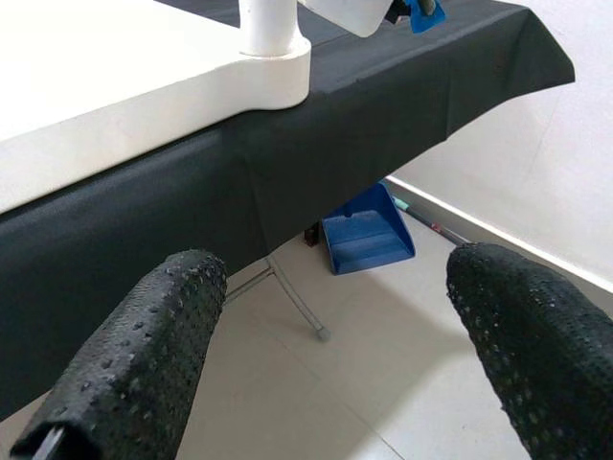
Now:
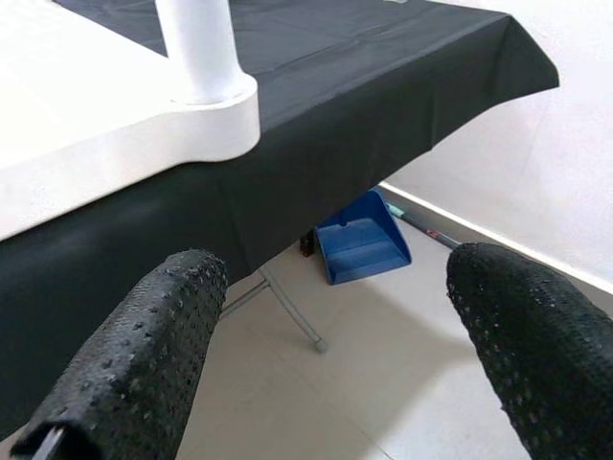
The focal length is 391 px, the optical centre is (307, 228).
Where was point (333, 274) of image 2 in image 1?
[337, 264]
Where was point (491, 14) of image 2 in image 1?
[509, 7]
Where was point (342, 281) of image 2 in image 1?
[346, 271]
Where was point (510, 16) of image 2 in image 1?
[529, 10]
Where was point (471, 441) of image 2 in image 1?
[468, 431]
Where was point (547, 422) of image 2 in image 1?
on the gripper
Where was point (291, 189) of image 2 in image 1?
[311, 171]
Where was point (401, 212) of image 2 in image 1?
[406, 205]
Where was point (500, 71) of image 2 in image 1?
[516, 64]
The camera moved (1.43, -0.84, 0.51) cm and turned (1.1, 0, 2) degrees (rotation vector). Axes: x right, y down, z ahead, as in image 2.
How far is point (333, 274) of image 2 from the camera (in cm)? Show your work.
Same point in image 1: (337, 264)
Lens distortion: small
Without the rotation = (337, 264) rotated by (-1.1, 0, -2) degrees = (338, 271)
Shift in x = 338 - 333 = 5 px, too small to triangulate
Depth ≈ 109.9 cm
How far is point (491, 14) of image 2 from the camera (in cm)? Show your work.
Same point in image 1: (509, 7)
Lens distortion: small
Without the rotation = (509, 7) rotated by (-1.1, 0, -2) degrees = (499, 10)
Shift in x = 499 - 491 = 8 px, too small to triangulate
Depth ≈ 48.5 cm
